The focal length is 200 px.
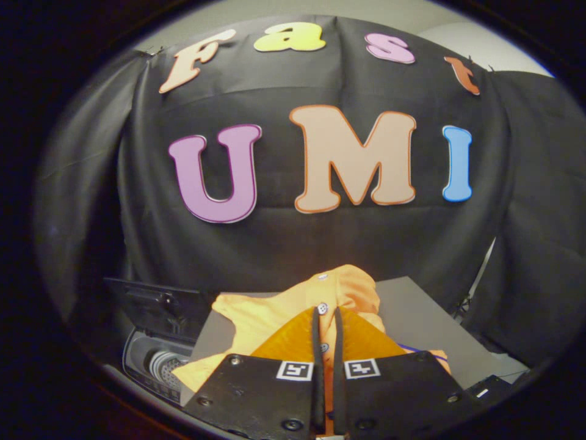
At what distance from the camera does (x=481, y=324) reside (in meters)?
0.567

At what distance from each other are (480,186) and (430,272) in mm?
426

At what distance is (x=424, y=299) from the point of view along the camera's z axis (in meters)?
0.250

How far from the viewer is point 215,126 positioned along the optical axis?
0.466 meters

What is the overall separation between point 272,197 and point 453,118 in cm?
65.7

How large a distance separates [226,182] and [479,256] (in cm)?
105.1

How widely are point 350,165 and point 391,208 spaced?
18.6 centimetres

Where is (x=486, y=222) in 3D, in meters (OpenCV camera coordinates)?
(0.759, 0.002, 0.520)

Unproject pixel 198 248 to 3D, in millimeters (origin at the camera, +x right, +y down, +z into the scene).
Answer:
(-311, 100, 596)

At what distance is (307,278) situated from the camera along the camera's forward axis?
598 millimetres

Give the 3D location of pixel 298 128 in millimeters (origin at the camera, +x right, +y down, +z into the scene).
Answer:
(3, -263, 458)

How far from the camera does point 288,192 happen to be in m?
0.516

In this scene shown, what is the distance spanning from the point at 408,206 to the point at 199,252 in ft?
2.201

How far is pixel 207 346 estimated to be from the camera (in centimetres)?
20.8

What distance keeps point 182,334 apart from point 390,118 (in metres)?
0.869

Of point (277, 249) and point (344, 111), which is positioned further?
point (277, 249)

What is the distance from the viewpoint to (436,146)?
0.450 meters

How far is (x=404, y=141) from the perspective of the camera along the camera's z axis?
0.450m

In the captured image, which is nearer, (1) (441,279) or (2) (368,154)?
(2) (368,154)

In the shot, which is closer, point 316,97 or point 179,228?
point 316,97

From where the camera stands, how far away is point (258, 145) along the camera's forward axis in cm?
47.9
